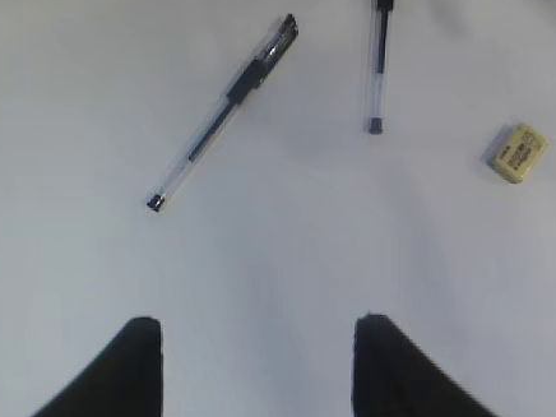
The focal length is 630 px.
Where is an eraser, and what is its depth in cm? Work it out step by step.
Position in the image: (518, 152)
Edges: (502, 175), (536, 132)
Apparent size = √((536 − 502)² + (175 − 132)²) = 55 px
Actual size ≈ 3.6 cm
Distance = focal length × actual size ÷ apparent size = 630 × 3.6 ÷ 55 = 41.2 cm
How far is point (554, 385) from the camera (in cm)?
38.4
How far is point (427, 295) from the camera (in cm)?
38.4
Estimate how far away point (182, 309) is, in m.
0.364
